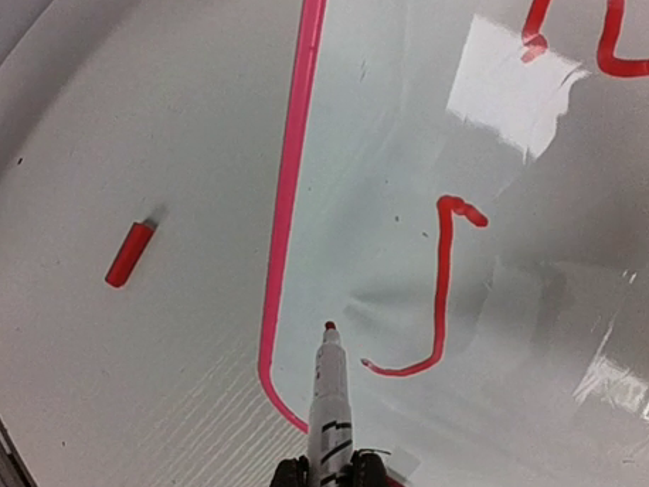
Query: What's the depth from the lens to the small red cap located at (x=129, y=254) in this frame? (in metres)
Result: 0.27 m
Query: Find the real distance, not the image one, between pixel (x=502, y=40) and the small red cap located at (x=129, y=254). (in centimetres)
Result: 24 cm
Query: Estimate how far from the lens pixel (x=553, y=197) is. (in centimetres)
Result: 10 cm
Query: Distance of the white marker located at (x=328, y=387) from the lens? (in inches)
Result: 4 in
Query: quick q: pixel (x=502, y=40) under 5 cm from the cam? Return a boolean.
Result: False
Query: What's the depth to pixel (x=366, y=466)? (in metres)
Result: 0.08 m
